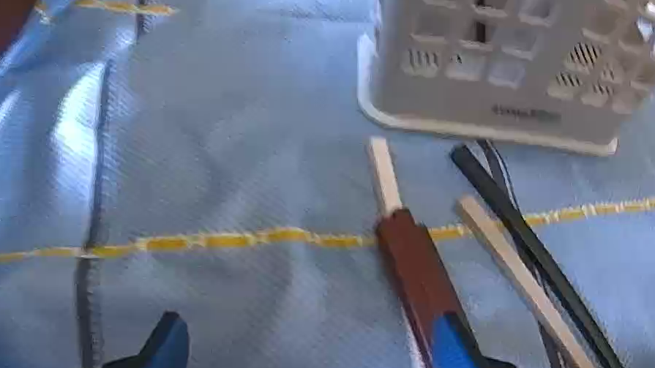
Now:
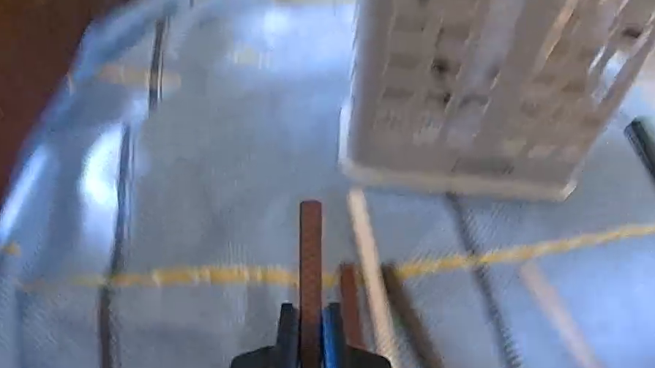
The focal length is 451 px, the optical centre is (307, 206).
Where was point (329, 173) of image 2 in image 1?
[346, 117]
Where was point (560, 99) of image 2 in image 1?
[619, 42]
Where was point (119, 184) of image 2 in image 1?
[99, 131]
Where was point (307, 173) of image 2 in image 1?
[320, 116]
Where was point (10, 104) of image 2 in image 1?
out of view
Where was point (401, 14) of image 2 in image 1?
out of view
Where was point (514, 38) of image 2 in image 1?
out of view
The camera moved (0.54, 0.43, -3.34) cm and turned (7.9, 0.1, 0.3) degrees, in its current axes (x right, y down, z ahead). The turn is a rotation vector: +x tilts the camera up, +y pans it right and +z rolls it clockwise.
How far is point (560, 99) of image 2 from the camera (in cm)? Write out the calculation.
Same point in image 1: (619, 42)
Lens distortion: too large to triangulate
Estimated depth ≈ 17.8 cm
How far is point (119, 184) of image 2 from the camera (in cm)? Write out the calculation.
Same point in image 1: (99, 131)
Lens distortion: too large to triangulate
Estimated depth ≈ 21.1 cm
